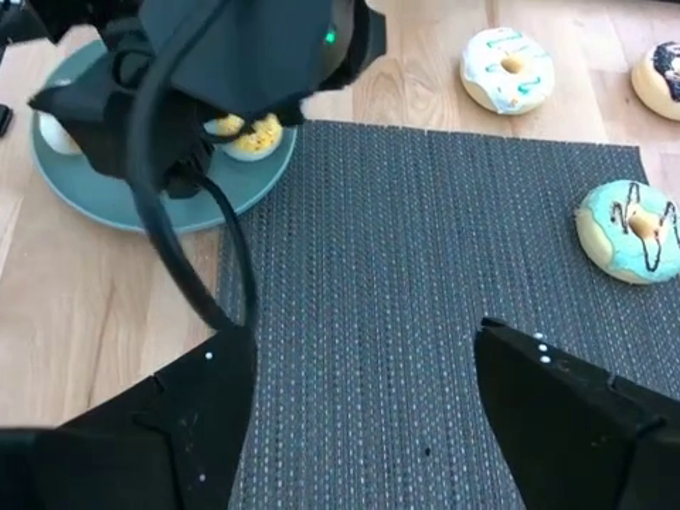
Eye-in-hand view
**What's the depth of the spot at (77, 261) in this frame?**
291mm

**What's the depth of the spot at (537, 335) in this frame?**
328mm

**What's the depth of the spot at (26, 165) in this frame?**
311mm

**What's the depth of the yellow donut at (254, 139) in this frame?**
323mm

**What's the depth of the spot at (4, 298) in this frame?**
274mm

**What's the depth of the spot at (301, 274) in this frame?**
315mm

